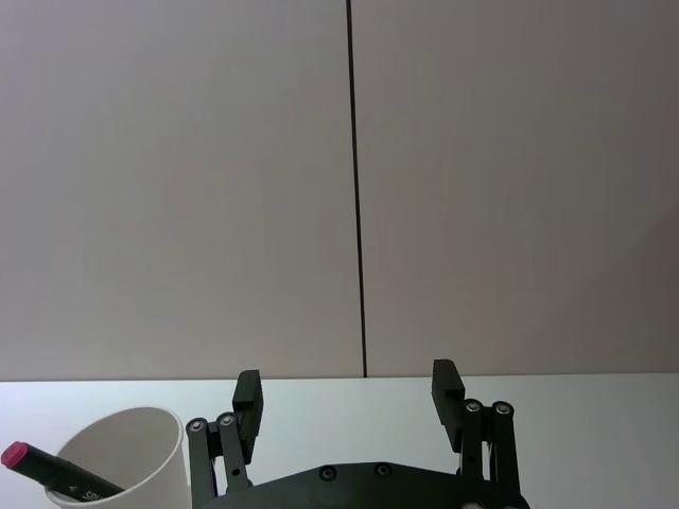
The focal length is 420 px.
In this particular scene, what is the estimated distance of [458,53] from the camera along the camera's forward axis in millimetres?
378

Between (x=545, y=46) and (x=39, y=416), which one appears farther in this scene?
(x=39, y=416)

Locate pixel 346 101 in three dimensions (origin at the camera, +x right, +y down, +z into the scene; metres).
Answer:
(0.009, -0.149, 0.405)

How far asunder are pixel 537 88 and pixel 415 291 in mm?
236

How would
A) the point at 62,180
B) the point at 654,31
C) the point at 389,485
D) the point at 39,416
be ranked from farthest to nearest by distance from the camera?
1. the point at 39,416
2. the point at 62,180
3. the point at 654,31
4. the point at 389,485

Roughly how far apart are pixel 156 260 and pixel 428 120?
342mm

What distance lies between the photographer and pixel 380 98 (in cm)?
40.0

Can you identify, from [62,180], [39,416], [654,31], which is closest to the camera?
[654,31]

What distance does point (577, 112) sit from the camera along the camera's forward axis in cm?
38.7

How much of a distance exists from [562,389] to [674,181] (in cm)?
25.0

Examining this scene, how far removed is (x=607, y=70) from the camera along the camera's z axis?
37.1cm

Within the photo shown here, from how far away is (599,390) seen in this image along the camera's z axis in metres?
0.476

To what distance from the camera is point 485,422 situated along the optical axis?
153 mm

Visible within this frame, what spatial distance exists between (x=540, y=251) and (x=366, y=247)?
18.5 centimetres

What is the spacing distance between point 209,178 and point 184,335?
21.0 centimetres

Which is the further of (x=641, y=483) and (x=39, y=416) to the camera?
(x=39, y=416)

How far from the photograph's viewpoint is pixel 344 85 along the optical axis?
0.399 meters

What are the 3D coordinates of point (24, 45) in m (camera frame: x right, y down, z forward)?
(-0.309, -0.208, 0.410)

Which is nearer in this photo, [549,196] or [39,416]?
[549,196]

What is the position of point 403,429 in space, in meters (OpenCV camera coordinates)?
(0.071, 0.188, 0.446)

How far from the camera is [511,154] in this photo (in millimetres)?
407

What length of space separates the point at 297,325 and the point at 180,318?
0.148 meters

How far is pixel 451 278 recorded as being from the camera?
0.464 meters
